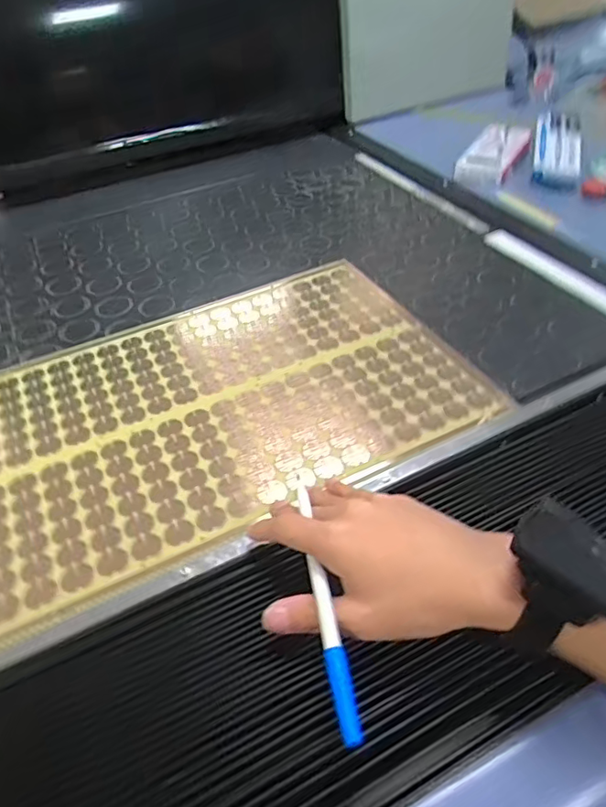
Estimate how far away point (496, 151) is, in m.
0.829
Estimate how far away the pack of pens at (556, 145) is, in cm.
84.3
